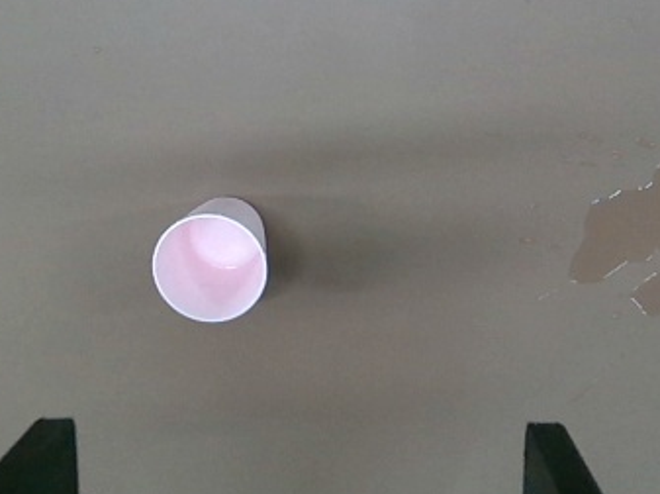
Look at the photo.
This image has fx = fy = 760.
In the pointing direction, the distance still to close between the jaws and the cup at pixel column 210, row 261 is 41 cm.
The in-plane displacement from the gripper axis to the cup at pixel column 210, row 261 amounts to 10 cm to the left and 6 cm down.
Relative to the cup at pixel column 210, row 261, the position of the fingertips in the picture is lower.
